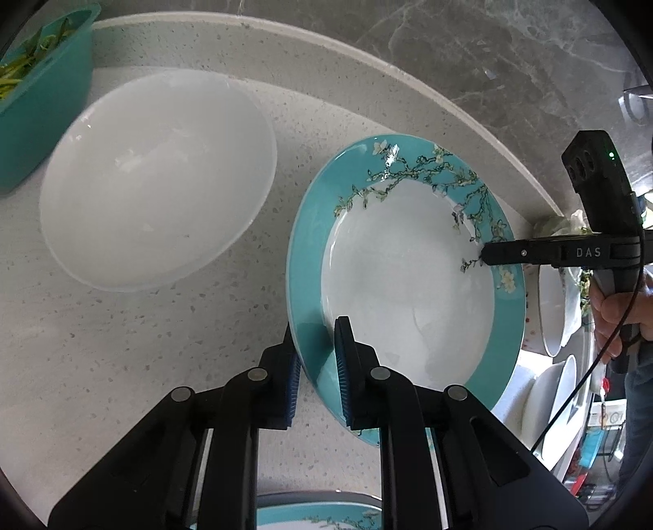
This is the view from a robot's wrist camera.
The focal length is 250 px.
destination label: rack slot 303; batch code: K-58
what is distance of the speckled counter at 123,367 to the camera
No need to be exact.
11 cm.

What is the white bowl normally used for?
It is normally used for holding or serving food.

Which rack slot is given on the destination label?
The destination label gives rack slot 303.

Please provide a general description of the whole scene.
Dishes, including a white bowl and a plate decorated with flowering branches, rest on a pale speckled surface. Black gripper jaws extend into view from the bottom, and a person's hand holds a black device at the right. More white dishware is visible behind the device, and a grey marbled surface runs along the top.

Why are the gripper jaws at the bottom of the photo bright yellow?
They are not yellow; they are black.

